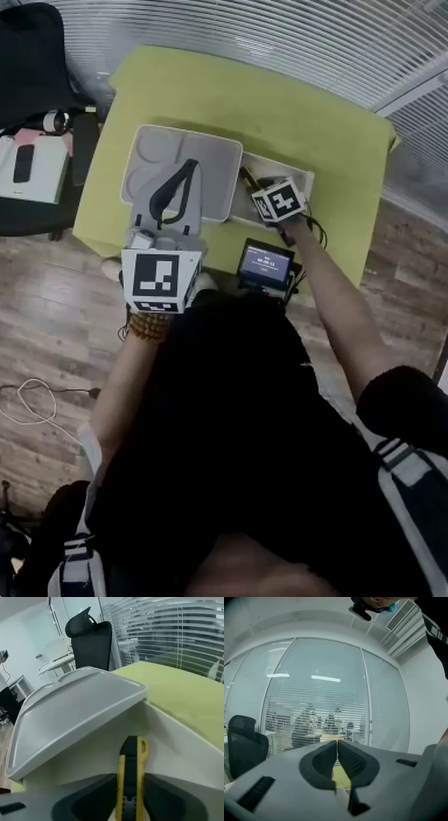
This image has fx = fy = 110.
Query: How far from the camera would you say the spot at (153, 693) is, in millimetres?
Result: 265 mm
Query: I want to know how far the spot at (38, 655) is from the camera. Report lengths in millimetres.
Result: 2749 mm
Query: Work out how far the spot at (40, 745) is from the camera's viewpoint. Report lengths in millimetres.
Result: 119 mm
Query: Check which of the spot at (53, 723) and the spot at (139, 775) is farther from the camera.
Result: The spot at (53, 723)
